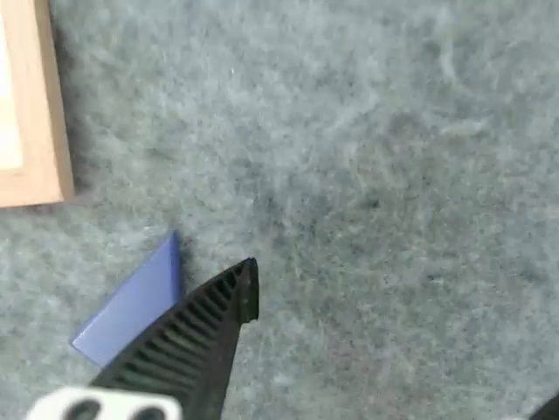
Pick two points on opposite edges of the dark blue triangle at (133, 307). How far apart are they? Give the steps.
True size ≈ 4.2 cm
Edge pixels: (86, 355), (179, 262)
Apparent size = √((179 - 86)² + (355 - 262)²) = 132 px
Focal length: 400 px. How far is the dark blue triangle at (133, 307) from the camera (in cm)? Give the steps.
Distance from the camera = focal length × true size / apparent size = 400 × 4.2 / 132 = 12.7 cm
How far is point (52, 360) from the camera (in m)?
0.139
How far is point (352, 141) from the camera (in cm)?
13.7
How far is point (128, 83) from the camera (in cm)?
13.2
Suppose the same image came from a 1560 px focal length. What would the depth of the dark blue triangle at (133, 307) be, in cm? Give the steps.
Distance from the camera = focal length × true size / apparent size = 1560 × 4.2 / 132 = 49.6 cm
